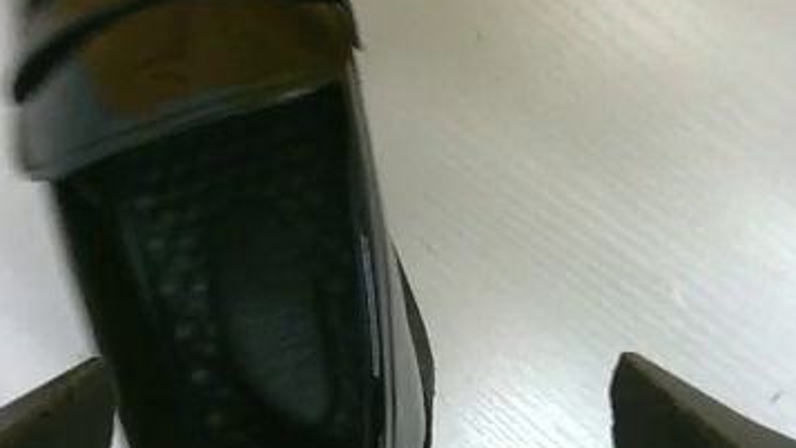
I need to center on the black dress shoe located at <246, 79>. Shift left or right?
left
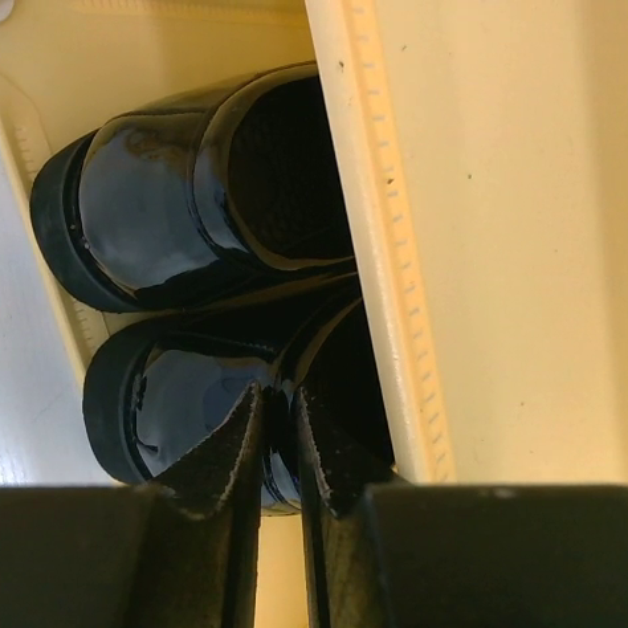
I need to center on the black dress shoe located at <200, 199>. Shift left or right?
left
